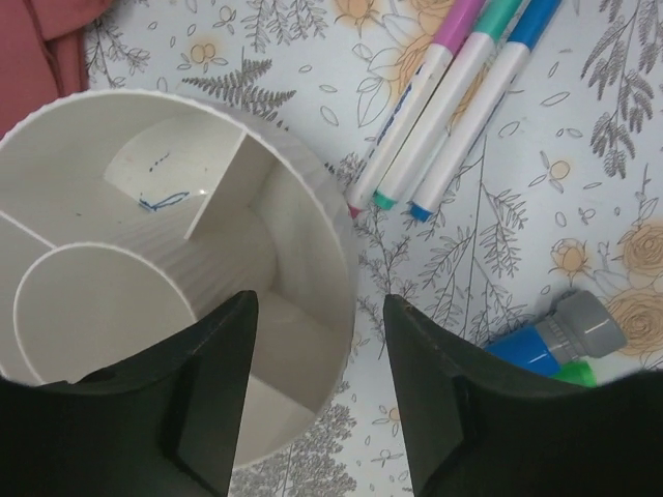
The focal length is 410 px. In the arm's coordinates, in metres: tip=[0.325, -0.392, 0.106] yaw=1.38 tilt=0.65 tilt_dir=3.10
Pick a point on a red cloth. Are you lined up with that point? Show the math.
Red cloth: at (42, 59)
Spot straight below the gripper: (338, 249)
Gap right in the image ≈ -0.150 m
Gap up in the image ≈ 0.099 m
Image right, in the arm's axes = (cos(yaw), sin(yaw)) = (cos(1.38), sin(1.38)) = (0.190, 0.982)
Image up, in the arm's axes = (-sin(yaw), cos(yaw)) = (-0.982, 0.190)
Move = gap right × image right + gap up × image up = -0.150 × (0.190, 0.982) + 0.099 × (-0.982, 0.190) = (-0.126, -0.128) m
Target = tip + move = (0.325, -0.392) + (-0.126, -0.128) = (0.199, -0.520) m
Distance to move = √((-0.126)² + (-0.128)²) = 0.180 m
Lined up (within 0.02 m)? 0.180 ≥ 0.02, so no
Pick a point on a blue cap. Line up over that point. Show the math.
Blue cap: at (535, 20)
Spot straight below the gripper: (338, 249)
Gap right in the image ≈ 0.088 m
Gap up in the image ≈ 0.112 m
Image right, in the arm's axes = (cos(yaw), sin(yaw)) = (cos(1.38), sin(1.38)) = (0.190, 0.982)
Image up, in the arm's axes = (-sin(yaw), cos(yaw)) = (-0.982, 0.190)
Move = gap right × image right + gap up × image up = 0.088 × (0.190, 0.982) + 0.112 × (-0.982, 0.190) = (-0.093, 0.108) m
Target = tip + move = (0.325, -0.392) + (-0.093, 0.108) = (0.232, -0.284) m
Distance to move = √((-0.093)² + 0.108²) = 0.143 m
Lined up before the move (within 0.02 m)? 0.143 ≥ 0.02, so no
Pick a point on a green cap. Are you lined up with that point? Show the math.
Green cap: at (498, 25)
Spot straight below the gripper: (338, 249)
Gap right in the image ≈ 0.073 m
Gap up in the image ≈ 0.110 m
Image right, in the arm's axes = (cos(yaw), sin(yaw)) = (cos(1.38), sin(1.38)) = (0.190, 0.982)
Image up, in the arm's axes = (-sin(yaw), cos(yaw)) = (-0.982, 0.190)
Move = gap right × image right + gap up × image up = 0.073 × (0.190, 0.982) + 0.110 × (-0.982, 0.190) = (-0.094, 0.093) m
Target = tip + move = (0.325, -0.392) + (-0.094, 0.093) = (0.231, -0.299) m
Distance to move = √((-0.094)² + 0.093²) = 0.132 m
Lined up (within 0.02 m)? 0.132 ≥ 0.02, so no
